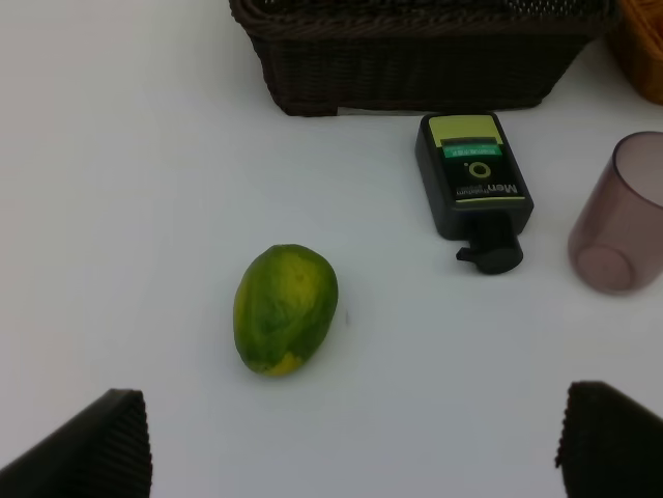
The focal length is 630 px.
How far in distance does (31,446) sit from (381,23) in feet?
1.16

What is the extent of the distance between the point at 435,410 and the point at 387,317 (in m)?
0.07

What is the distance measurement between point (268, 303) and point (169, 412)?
3.54 inches

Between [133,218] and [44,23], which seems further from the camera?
[44,23]

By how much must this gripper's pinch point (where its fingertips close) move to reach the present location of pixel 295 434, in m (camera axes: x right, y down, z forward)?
(-0.028, 0.076, 0.247)

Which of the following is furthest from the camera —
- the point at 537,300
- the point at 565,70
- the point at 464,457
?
the point at 565,70

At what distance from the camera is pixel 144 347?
1.300 ft

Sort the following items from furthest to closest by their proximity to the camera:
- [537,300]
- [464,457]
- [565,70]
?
1. [565,70]
2. [537,300]
3. [464,457]

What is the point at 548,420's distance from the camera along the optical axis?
386 millimetres

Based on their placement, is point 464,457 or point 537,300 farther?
point 537,300

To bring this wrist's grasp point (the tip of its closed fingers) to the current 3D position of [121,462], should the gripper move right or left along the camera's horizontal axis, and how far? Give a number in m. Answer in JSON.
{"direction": "left", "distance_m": 0.040}

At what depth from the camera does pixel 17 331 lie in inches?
15.62

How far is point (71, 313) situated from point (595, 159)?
0.42 metres

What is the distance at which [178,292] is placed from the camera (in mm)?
422

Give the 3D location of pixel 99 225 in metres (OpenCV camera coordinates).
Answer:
(-0.169, -0.020, 0.450)

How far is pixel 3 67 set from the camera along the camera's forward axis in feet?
1.77

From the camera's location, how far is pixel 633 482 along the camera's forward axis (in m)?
0.10

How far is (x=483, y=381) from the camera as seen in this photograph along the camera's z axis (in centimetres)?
39.9

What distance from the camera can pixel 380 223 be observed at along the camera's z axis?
1.544ft

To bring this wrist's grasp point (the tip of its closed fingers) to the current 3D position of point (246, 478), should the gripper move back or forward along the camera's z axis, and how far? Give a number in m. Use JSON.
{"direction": "forward", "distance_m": 0.230}

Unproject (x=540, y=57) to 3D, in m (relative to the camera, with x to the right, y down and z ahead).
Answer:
(0.159, -0.153, 0.497)

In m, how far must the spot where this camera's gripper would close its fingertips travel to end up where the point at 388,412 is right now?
0.27

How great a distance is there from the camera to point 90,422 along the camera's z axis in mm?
104

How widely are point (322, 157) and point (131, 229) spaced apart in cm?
15.9

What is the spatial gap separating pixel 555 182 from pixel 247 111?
0.26 metres

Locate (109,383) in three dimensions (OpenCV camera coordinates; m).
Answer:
(-0.137, 0.078, 0.381)

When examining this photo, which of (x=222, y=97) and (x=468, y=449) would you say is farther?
(x=222, y=97)
